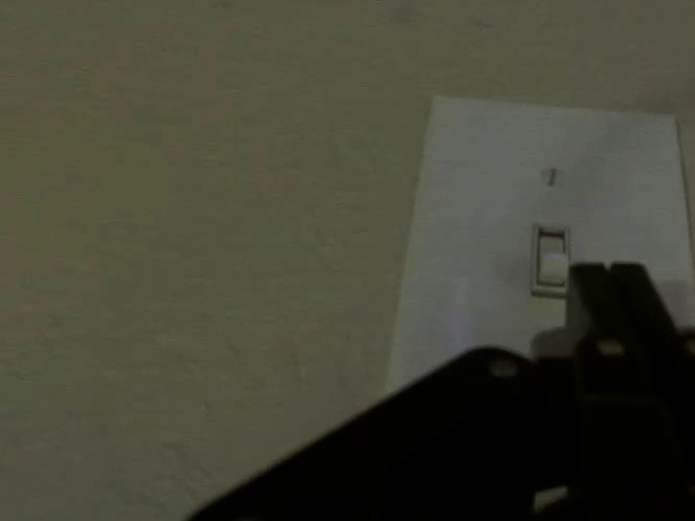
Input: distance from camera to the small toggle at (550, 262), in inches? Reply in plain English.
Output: The depth is 8in.
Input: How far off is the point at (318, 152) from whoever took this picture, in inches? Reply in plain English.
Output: Approximately 10in.
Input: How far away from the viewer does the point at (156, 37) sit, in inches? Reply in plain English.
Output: Its depth is about 11in.
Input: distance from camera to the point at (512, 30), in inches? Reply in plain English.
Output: The camera is 11in from the point at (512, 30).
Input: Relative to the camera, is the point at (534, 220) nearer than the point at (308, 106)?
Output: yes
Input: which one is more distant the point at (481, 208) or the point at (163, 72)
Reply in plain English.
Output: The point at (163, 72) is further away.
